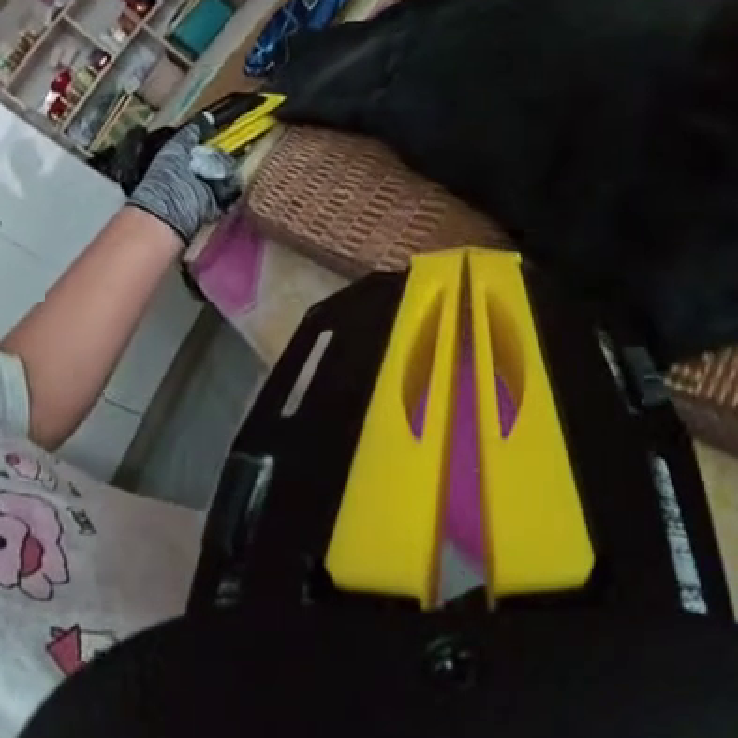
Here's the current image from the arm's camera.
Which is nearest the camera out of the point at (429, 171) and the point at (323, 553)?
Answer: point at (323, 553)
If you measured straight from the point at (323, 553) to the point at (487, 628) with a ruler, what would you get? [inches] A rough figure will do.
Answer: 1
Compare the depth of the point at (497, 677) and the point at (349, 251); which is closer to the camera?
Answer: point at (497, 677)
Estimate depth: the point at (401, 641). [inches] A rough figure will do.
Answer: 2
